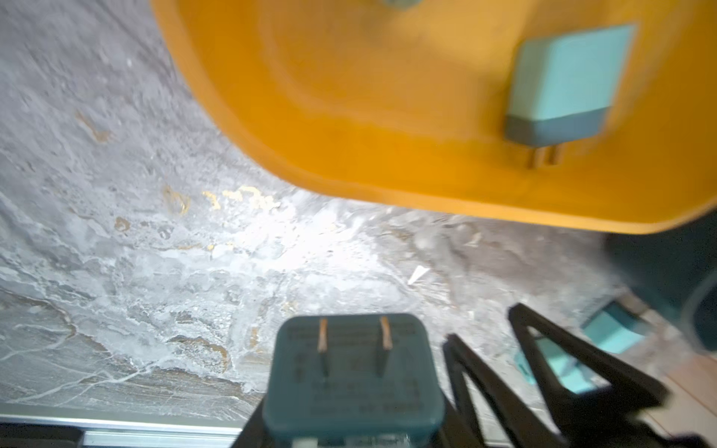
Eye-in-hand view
Query: I need to know: is the spot at (179, 339) nearer the camera than the spot at (526, 119) is? (yes/no)
Result: no
Query: Work out how far the spot at (356, 276) is from the camera's viewpoint. Answer in a sentence.
Result: I'd say 19 cm.
Query: camera distance: the spot at (626, 339) less than the spot at (149, 357)? (yes/no)
Result: no
Query: From the camera, how far is the spot at (624, 324)? Answer in a sentence.
Result: The depth is 25 cm.
Query: Is the spot at (144, 165) at less than 7 cm from the camera? (yes/no)
Result: no
Query: What distance is there between the spot at (624, 324) and the spot at (626, 339)? Tell me briefly.
Result: Roughly 2 cm in a straight line.
Query: how far apart the spot at (144, 165) and the spot at (149, 357)
Tell me briefly.
Result: Just about 14 cm.
